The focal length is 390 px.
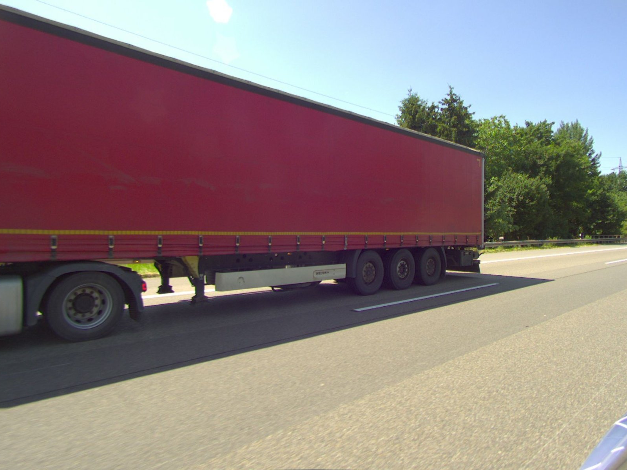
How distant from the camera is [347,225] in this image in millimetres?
8422

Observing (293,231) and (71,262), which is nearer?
(71,262)

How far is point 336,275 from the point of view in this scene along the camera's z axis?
834 centimetres

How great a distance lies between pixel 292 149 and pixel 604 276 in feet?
37.8

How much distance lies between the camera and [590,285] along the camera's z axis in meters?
10.7

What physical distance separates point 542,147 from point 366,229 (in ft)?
167

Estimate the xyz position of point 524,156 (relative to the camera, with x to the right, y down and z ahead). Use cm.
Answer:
(2512, -898, 4608)

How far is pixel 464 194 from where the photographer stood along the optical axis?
11755 mm

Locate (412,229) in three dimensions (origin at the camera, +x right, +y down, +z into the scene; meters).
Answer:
(2.54, -0.13, 9.98)

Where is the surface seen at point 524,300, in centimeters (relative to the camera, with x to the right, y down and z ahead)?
(442, 133, 813)

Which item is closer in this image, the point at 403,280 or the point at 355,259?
the point at 355,259

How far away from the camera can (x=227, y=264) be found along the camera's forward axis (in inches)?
273

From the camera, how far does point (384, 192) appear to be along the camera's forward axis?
922cm

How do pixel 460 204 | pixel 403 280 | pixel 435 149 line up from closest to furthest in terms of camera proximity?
pixel 403 280, pixel 435 149, pixel 460 204

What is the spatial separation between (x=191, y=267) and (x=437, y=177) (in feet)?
22.6

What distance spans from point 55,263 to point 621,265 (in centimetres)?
2029

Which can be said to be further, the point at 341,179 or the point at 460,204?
the point at 460,204

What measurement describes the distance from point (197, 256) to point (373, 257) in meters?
4.22

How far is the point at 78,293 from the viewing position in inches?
229

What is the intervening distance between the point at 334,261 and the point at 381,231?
139cm

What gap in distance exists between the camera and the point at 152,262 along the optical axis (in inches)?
254

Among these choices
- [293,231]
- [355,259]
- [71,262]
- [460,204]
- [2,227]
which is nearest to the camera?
[2,227]

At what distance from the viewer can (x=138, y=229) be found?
5.58m
